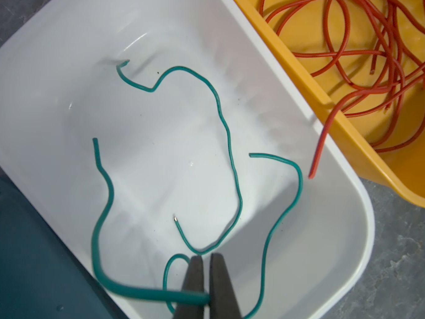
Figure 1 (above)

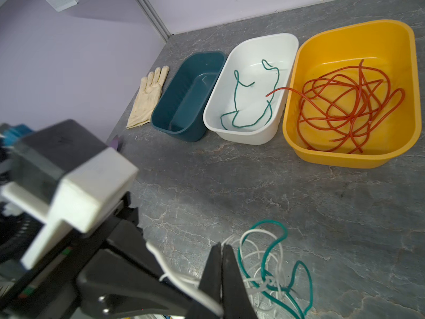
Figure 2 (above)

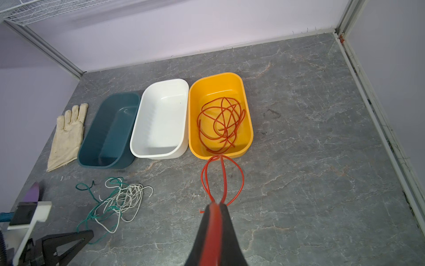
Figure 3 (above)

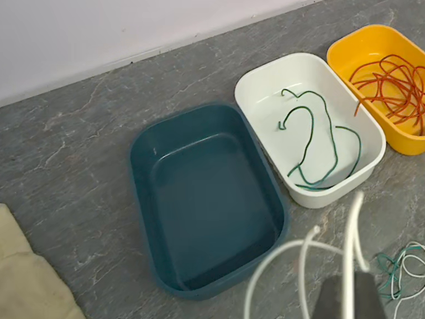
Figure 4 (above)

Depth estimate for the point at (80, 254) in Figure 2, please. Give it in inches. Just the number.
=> 5.2
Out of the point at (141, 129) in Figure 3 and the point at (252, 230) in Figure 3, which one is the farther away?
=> point at (141, 129) in Figure 3
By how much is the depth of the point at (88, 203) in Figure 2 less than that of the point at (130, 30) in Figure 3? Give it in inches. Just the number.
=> 20.1
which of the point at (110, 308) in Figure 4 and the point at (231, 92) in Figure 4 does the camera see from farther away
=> point at (231, 92) in Figure 4
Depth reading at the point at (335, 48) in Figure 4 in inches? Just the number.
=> 24.6
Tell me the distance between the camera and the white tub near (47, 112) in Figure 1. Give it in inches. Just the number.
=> 5.8
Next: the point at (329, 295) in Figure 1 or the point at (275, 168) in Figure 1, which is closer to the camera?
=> point at (329, 295) in Figure 1
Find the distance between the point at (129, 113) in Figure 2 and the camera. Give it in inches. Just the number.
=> 27.5
